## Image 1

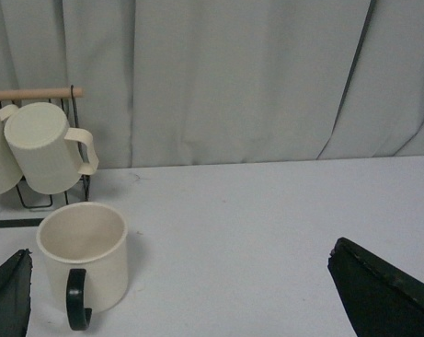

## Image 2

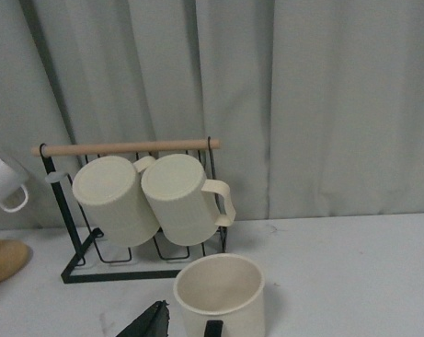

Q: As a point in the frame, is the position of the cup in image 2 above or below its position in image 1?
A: Below
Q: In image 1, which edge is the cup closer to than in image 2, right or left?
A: Left
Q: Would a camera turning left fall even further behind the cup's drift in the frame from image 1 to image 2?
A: Yes
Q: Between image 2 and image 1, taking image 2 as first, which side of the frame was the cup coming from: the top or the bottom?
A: The bottom
